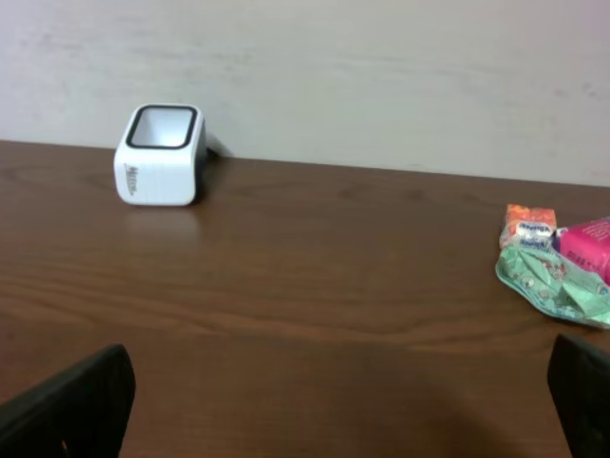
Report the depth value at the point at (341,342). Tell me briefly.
The point at (341,342) is at a depth of 32.3 centimeters.

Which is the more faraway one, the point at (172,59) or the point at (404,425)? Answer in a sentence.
Of the point at (172,59) and the point at (404,425), the more remote from the camera is the point at (172,59).

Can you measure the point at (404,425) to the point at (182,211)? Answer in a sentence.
The vector from the point at (404,425) to the point at (182,211) has a length of 34.0 centimeters.

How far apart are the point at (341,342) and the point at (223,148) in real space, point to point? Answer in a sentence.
The point at (341,342) and the point at (223,148) sit about 39.9 centimeters from each other.

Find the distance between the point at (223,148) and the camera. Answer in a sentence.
By my estimate, the point at (223,148) is 62.7 centimeters from the camera.

